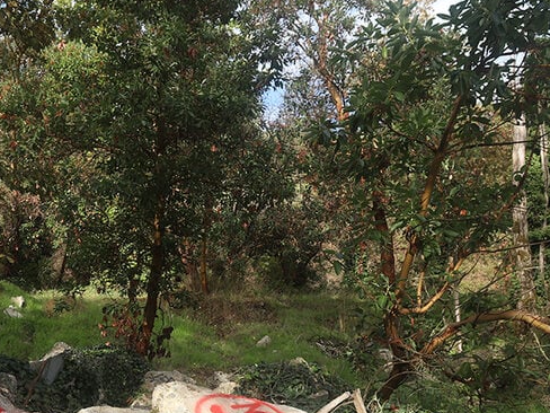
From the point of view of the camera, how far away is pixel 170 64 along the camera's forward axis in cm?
680

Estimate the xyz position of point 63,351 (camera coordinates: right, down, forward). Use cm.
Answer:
(-268, 185, 634)

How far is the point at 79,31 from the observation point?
5.48 m

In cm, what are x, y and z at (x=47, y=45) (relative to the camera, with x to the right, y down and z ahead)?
(-245, -176, 553)

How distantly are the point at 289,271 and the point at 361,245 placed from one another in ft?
40.2

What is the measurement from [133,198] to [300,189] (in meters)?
8.17

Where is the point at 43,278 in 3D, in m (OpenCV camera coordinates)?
(-6.25, 1.93, 13.47)

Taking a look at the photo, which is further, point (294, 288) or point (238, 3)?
point (294, 288)

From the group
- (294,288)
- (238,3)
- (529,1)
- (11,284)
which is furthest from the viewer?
(294,288)

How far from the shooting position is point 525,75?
191 inches

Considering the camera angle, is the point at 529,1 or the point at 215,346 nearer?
the point at 529,1

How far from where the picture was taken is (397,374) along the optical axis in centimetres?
528

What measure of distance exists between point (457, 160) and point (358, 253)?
4.58ft

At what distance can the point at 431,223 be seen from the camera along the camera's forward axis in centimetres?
468

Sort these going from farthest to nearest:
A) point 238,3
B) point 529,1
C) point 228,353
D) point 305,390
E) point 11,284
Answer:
point 11,284 → point 228,353 → point 238,3 → point 305,390 → point 529,1

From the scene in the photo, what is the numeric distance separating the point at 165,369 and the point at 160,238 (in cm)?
239

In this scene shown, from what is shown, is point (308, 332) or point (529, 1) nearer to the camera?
point (529, 1)

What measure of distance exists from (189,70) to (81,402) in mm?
4302

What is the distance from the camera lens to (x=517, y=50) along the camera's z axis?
4.75 meters

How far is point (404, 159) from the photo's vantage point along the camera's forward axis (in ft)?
17.2

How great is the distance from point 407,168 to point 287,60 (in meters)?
6.71

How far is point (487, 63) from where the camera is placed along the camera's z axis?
482 centimetres

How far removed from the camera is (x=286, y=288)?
17.5m
